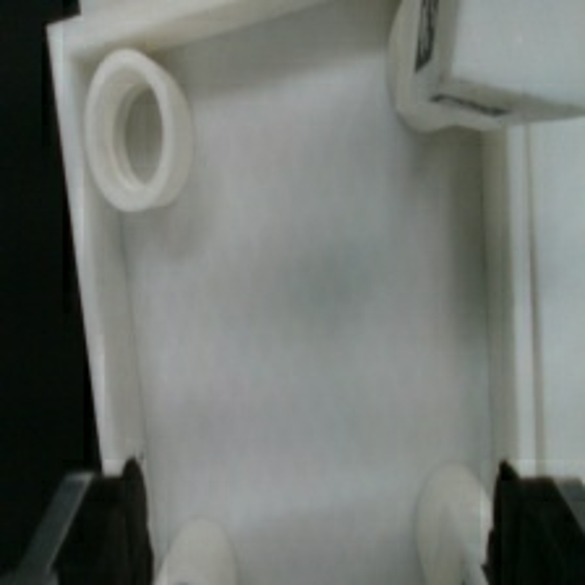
Q: Depth to the spot at (502,40), please.
[A] 89 mm
[B] 158 mm
A: [A]
Q: the camera and the spot at (210,155) more than 300 mm apart?
[A] No
[B] Yes
A: [A]
Q: How far is the spot at (3,105) from me, looking through this camera?
[A] 45 mm
[B] 178 mm
[C] 72 mm
[D] 113 mm
A: [B]
